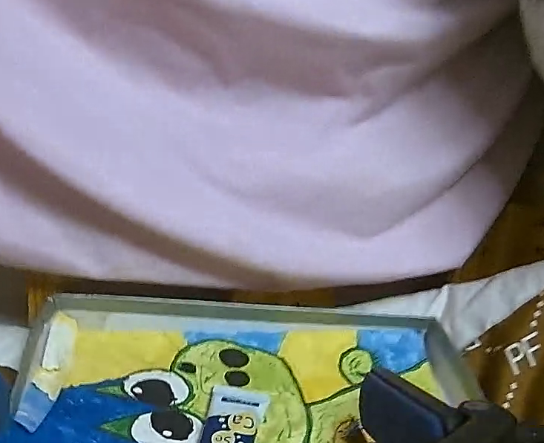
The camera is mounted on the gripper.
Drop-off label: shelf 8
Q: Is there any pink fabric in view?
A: Yes, pale pink fabric fills the upper part of the photo.
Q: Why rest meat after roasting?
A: Resting lets the juices settle so the meat stays moist when it is cut.
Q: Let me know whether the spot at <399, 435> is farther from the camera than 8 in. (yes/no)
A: no
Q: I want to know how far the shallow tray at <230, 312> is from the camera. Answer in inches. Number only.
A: 18.7
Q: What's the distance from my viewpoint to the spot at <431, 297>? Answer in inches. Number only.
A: 21.3
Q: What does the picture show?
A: It shows a tray with a colourful cartoon painting in it, below a large drape of pale pink fabric.
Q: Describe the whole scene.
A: Pale pink fabric hangs in soft folds across the top of the view. Below it is a shallow tray with a grey rim and a brightly painted cartoon picture inside, with a small tube or packet lying on it. A dark gripper part reaches in at the lower right, near some brown and white material with lettering.
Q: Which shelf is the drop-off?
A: The drop-off is shelf 8.
